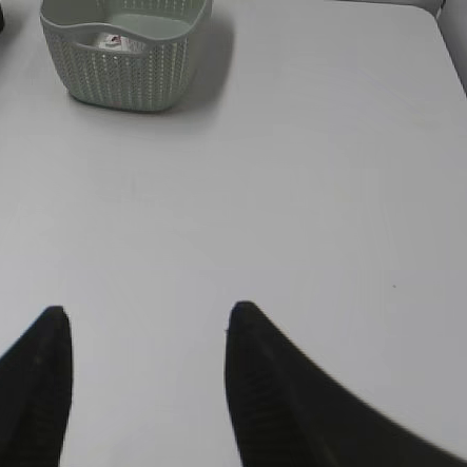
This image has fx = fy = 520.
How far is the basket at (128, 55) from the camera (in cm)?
48.8
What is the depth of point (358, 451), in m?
0.07
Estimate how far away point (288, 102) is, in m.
0.52
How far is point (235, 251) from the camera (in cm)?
41.1
